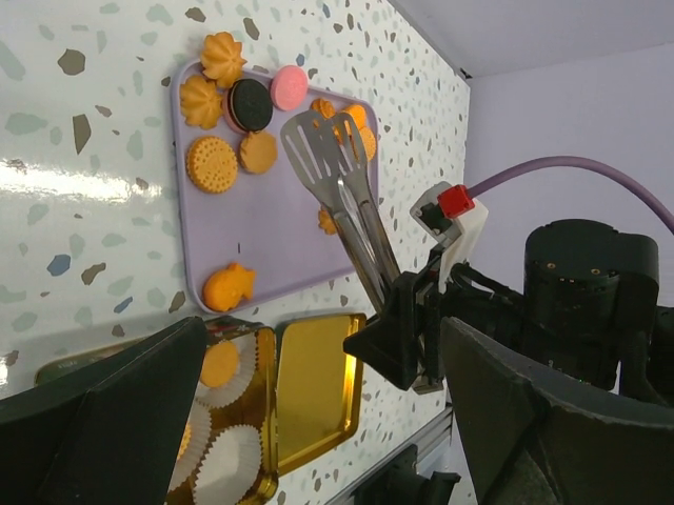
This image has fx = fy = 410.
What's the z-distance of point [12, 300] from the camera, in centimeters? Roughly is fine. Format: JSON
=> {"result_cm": 25}
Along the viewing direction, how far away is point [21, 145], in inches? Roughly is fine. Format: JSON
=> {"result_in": 10}
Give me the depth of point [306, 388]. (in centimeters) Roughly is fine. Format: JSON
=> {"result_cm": 50}
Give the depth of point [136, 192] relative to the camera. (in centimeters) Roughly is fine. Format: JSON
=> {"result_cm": 31}
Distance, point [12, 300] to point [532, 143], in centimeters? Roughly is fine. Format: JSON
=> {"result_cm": 88}
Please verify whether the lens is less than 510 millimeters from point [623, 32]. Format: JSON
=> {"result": false}
